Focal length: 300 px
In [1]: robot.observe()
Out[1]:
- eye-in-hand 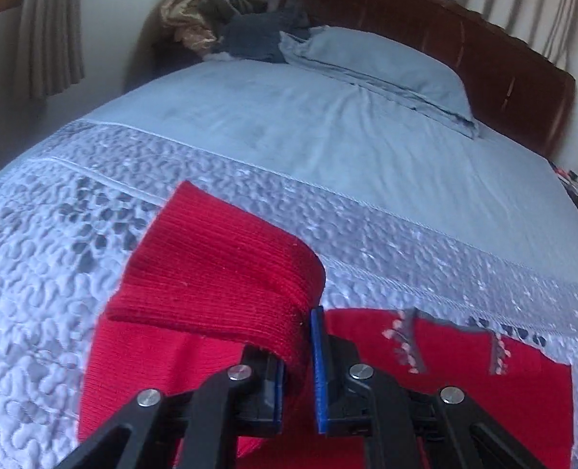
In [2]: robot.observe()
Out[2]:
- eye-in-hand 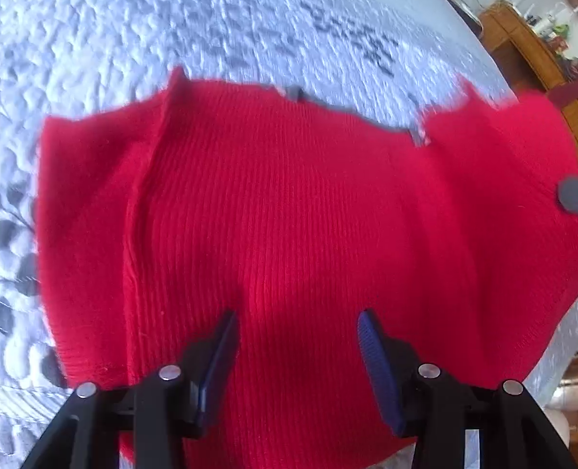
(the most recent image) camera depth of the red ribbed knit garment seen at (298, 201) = 17 cm
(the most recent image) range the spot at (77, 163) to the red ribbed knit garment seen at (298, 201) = 13 cm
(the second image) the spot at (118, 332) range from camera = 10 cm
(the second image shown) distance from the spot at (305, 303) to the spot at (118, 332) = 9 cm
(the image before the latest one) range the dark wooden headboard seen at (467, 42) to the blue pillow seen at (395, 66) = 58 cm
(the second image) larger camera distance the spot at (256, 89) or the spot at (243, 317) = the spot at (256, 89)
